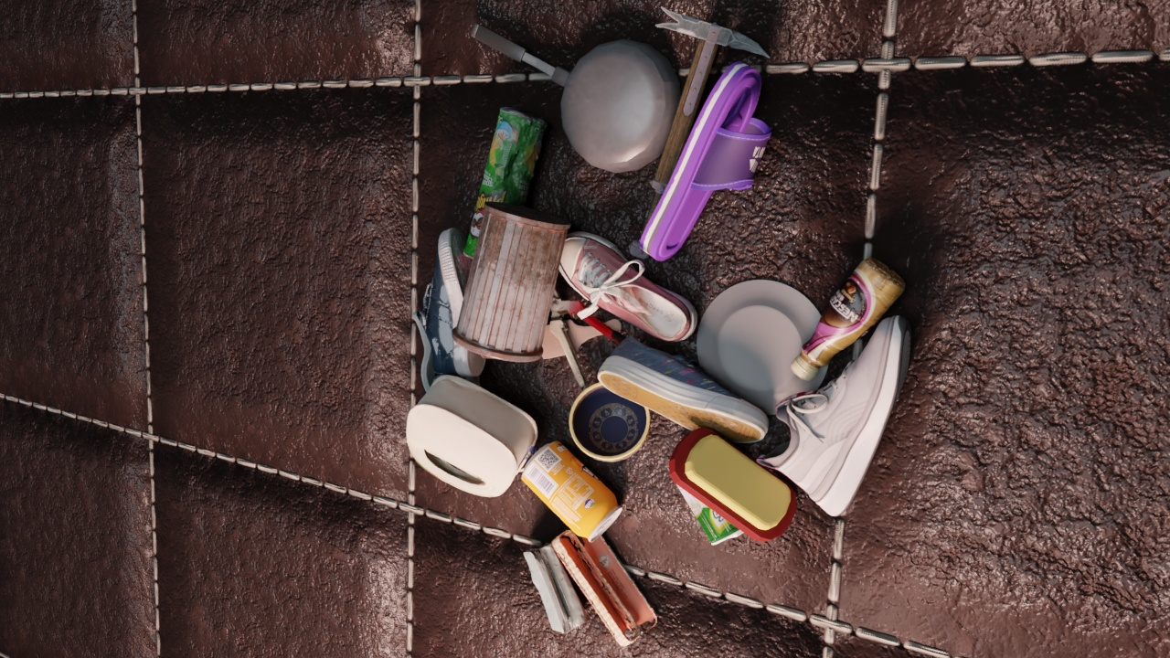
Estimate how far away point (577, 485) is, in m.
1.183
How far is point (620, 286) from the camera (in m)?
1.099
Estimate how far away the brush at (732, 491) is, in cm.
107.6
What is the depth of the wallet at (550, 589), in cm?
125.7
